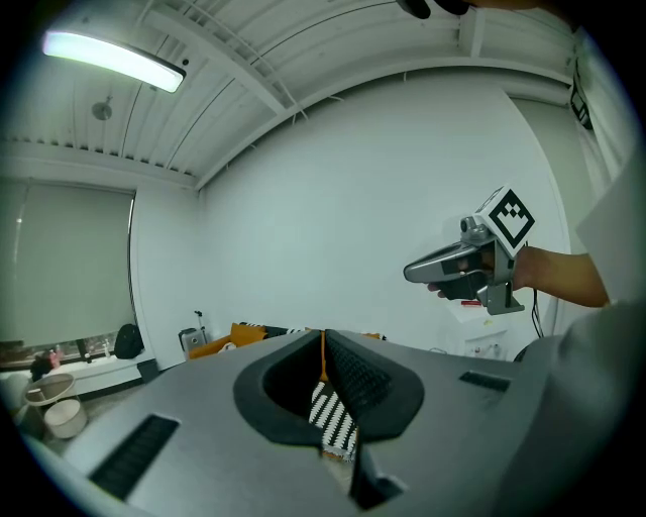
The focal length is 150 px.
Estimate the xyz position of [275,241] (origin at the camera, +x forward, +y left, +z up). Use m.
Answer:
(1.658, 0.545, 0.171)

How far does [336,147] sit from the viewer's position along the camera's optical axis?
1.37m

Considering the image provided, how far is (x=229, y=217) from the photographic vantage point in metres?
2.06

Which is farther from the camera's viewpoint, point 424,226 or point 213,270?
point 213,270

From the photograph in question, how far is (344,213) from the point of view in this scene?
4.377 ft

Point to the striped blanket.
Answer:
(331, 423)

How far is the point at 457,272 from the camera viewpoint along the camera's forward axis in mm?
161

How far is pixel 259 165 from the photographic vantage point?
71.94 inches

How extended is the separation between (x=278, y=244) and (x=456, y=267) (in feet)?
5.35

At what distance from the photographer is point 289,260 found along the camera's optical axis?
157.0cm

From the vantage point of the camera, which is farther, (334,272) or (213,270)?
(213,270)

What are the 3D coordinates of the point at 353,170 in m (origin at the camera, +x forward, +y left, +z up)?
(1.299, -0.279, 0.811)

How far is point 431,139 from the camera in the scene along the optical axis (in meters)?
0.99

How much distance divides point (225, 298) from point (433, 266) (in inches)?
101.33

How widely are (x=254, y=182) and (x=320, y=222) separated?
120.8 cm

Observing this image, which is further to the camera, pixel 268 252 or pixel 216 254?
pixel 216 254

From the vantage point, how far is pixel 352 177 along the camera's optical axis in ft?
4.27

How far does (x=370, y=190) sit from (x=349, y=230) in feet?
1.32
